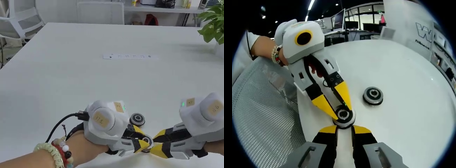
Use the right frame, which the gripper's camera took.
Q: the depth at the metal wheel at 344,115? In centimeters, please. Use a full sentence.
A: The metal wheel at 344,115 appears at a camera distance of 11.9 cm.
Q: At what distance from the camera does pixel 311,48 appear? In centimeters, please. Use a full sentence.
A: Measured from the camera, pixel 311,48 is 10.1 cm away.
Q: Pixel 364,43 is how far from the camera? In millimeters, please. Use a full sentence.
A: Pixel 364,43 appears at a camera distance of 494 mm.
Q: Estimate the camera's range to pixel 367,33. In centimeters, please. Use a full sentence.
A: The camera is separated from pixel 367,33 by 161.5 cm.
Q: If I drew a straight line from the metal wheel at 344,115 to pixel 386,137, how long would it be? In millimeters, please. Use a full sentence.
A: The distance from the metal wheel at 344,115 to pixel 386,137 is 91 mm.
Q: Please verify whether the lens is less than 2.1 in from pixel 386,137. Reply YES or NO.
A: NO
